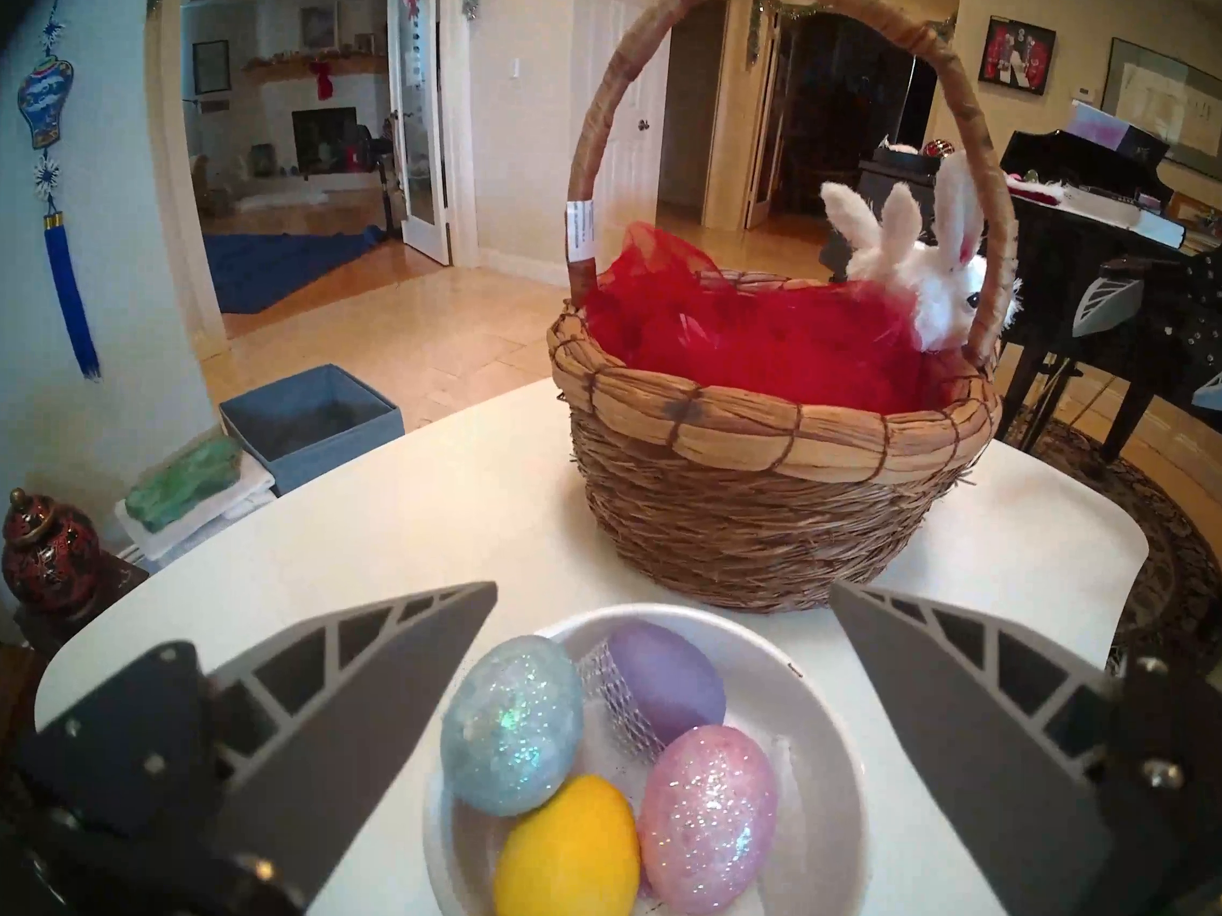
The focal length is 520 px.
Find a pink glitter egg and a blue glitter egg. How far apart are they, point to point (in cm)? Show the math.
Pink glitter egg: at (708, 818), depth ≈ 14.0 cm
Blue glitter egg: at (512, 725), depth ≈ 13.7 cm
Offset across the image ≈ 6.2 cm
Depth offset = 14.0 − 13.7 = 0.3 cm
Straight-line distance = √(offset across the image² + depth offset²) = √(6.2² + 0.3²) = 6.2 cm
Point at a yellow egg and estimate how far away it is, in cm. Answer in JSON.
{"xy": [569, 862], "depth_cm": 13.0}
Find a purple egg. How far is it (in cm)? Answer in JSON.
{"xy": [669, 677], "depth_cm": 18.2}
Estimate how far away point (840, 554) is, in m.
0.241
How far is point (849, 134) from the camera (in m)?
4.228
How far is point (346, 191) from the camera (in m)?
3.984
